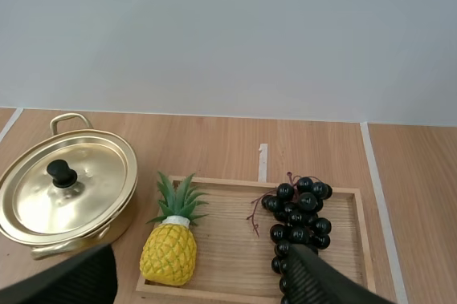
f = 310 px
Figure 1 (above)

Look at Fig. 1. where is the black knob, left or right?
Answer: Left
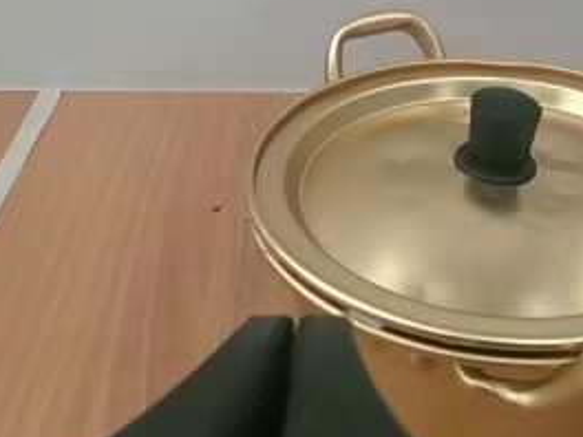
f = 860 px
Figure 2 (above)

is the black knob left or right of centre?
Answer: Right
